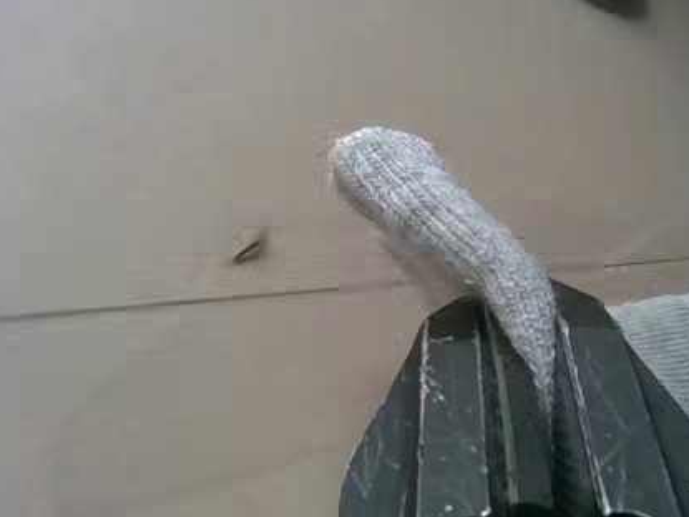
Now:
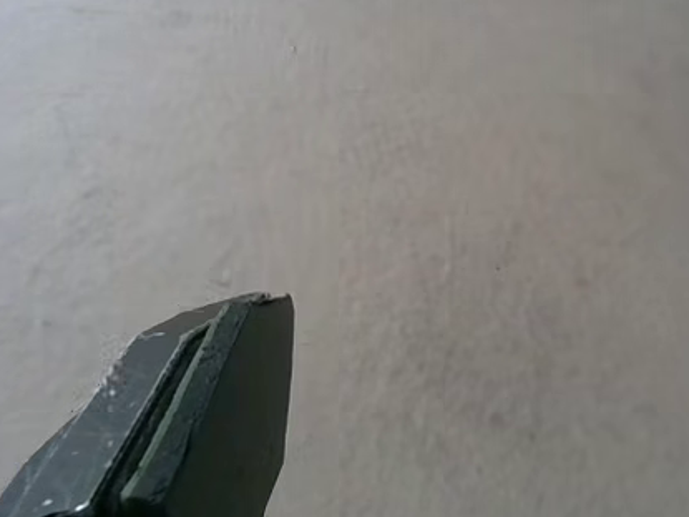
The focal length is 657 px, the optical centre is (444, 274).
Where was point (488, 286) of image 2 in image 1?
out of view
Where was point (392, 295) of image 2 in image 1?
out of view
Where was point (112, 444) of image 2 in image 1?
on the gripper
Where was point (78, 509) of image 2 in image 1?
on the gripper
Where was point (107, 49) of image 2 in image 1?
out of view
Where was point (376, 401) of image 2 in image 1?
out of view
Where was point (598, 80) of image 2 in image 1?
out of view
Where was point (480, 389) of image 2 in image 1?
out of view
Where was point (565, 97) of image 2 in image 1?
out of view
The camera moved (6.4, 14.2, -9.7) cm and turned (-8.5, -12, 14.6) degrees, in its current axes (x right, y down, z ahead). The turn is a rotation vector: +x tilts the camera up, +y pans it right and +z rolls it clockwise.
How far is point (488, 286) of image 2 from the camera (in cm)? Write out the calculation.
Match in image 1: out of view, so can't triangulate
Depth by eye ≈ 16.8 cm
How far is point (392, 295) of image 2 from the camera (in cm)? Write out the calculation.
Match in image 1: out of view, so can't triangulate
Depth by eye ≈ 16.1 cm
